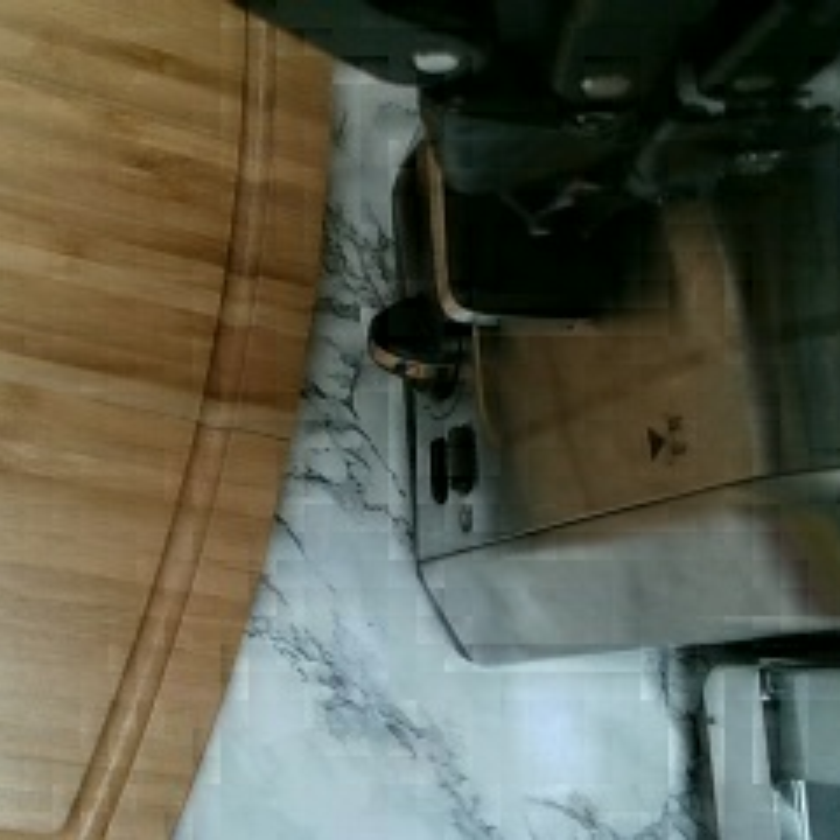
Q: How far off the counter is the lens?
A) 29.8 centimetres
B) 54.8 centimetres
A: A)
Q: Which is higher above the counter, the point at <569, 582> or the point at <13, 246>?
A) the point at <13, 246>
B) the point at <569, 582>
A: B)
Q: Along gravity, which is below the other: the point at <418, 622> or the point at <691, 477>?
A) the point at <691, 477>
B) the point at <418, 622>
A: B)
